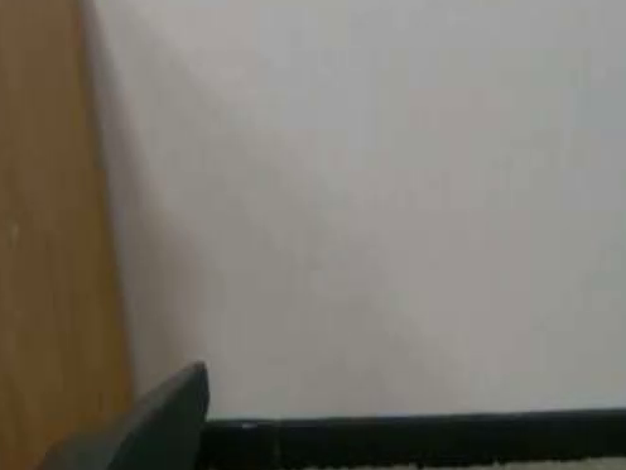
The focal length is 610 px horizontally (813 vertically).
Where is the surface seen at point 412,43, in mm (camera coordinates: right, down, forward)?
(96, -136, 589)

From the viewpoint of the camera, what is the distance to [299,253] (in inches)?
26.06

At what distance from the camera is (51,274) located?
0.55 metres

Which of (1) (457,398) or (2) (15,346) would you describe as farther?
(1) (457,398)

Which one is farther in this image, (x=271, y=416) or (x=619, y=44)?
(x=271, y=416)

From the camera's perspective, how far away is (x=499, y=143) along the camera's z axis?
0.60 m

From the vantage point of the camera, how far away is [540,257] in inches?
24.52

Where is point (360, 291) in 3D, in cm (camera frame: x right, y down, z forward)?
(5.2, 4.6, 66.3)

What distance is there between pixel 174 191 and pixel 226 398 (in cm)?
19.0

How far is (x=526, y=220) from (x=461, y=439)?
0.21 meters

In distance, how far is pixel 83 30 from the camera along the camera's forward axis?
2.067 feet

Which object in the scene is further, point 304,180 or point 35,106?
point 304,180

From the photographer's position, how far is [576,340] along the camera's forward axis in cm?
64.2

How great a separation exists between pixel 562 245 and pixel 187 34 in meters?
0.41

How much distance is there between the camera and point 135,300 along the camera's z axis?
701 millimetres

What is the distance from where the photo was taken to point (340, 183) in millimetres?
635

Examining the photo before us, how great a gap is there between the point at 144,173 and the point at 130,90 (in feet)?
0.21

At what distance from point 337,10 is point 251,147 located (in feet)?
0.44

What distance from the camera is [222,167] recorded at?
650 millimetres

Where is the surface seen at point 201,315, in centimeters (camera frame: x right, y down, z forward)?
(-12.0, 6.7, 69.8)

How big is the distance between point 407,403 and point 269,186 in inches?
9.48
